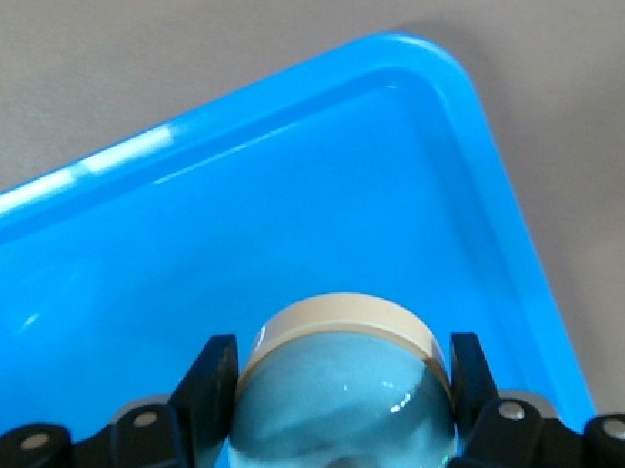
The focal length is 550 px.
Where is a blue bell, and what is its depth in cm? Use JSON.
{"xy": [338, 418], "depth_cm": 12.2}
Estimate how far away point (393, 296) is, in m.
0.276
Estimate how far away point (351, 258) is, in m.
0.272
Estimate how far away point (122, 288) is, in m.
0.279
